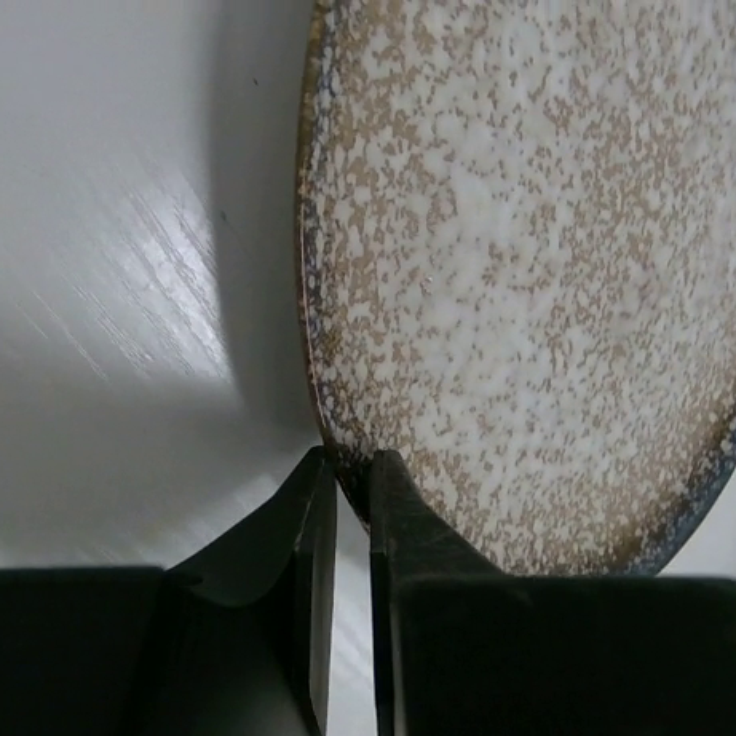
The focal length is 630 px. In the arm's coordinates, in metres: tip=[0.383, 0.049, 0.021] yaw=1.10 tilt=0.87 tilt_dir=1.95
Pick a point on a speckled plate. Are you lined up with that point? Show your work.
Speckled plate: at (567, 200)
Spot straight below the gripper: (334, 450)
Gap right in the image ≈ 0.078 m
Gap up in the image ≈ 0.061 m
Image right, in the arm's axes = (cos(yaw), sin(yaw)) = (cos(1.10), sin(1.10)) = (0.454, 0.891)
Image up, in the arm's axes = (-sin(yaw), cos(yaw)) = (-0.891, 0.454)
Move = gap right * image right + gap up * image up = 0.078 * (0.454, 0.891) + 0.061 * (-0.891, 0.454) = (-0.019, 0.097) m
Goal = tip + move = (0.383, 0.049) + (-0.019, 0.097) = (0.364, 0.146) m
Length of the move = sqrt((-0.019)^2 + 0.097^2) = 0.099 m
Lined up (within 0.02 m)? 0.099 >= 0.02, so no
